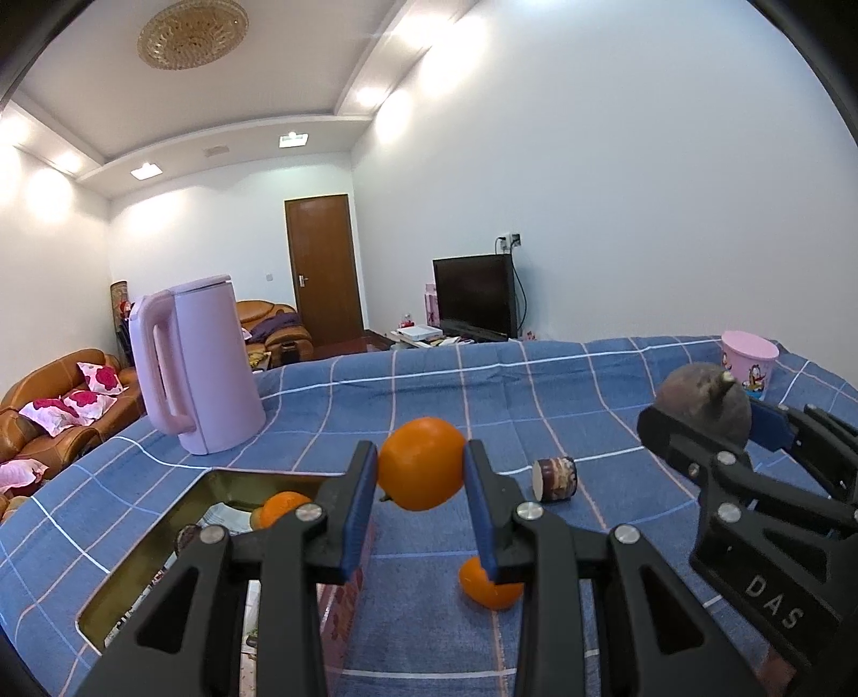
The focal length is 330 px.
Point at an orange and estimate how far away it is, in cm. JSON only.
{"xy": [421, 455], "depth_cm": 11.4}
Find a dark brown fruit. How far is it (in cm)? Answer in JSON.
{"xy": [701, 393], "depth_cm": 8.8}
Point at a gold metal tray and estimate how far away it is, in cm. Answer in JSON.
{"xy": [245, 490], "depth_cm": 23.7}
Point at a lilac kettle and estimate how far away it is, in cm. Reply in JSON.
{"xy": [198, 385], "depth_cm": 32.5}
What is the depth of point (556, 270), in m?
1.44
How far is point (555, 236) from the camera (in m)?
1.38
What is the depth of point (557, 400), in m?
0.38
